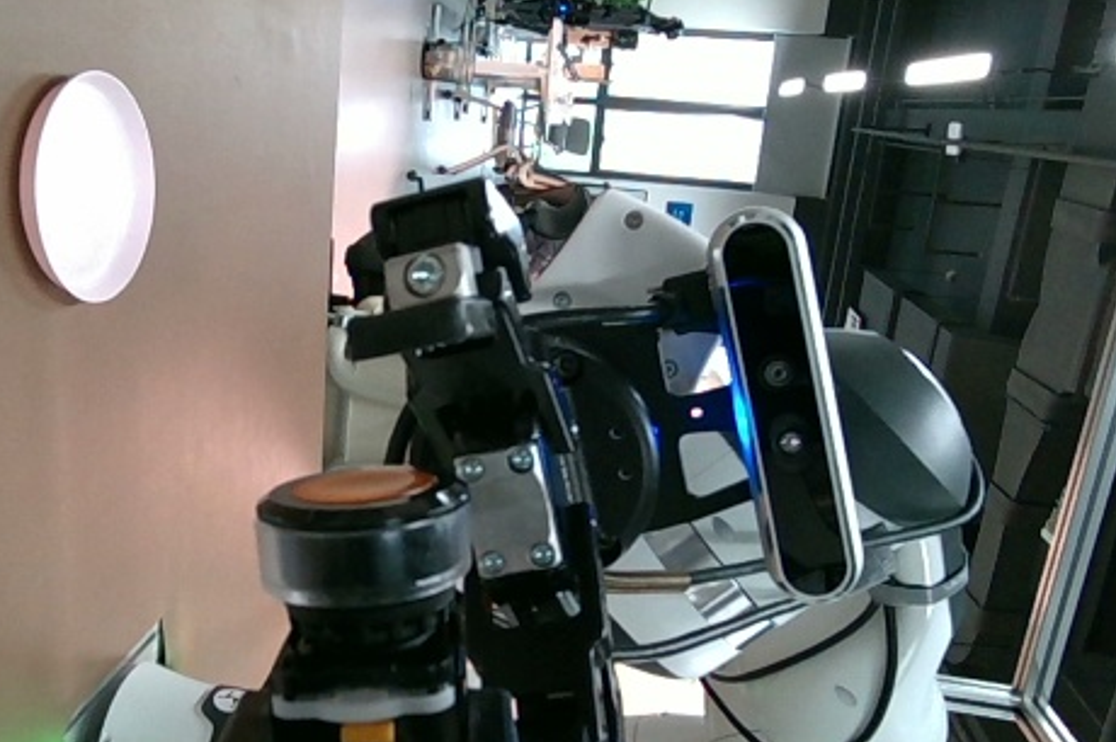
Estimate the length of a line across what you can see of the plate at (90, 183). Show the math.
Real size ~ 18.6 cm
Opposite edges: (87, 71), (87, 301)
Apparent size = 301 - 71 = 230 px
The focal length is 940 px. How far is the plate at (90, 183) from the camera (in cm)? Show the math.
Depth = focal length * real size / apparent size = 940 * 18.6 / 230 = 76.0 cm
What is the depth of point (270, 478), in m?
1.36
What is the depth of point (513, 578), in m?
0.22
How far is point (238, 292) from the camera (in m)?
1.16
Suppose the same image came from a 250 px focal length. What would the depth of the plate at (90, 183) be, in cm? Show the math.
Depth = focal length * real size / apparent size = 250 * 18.6 / 230 = 20.2 cm
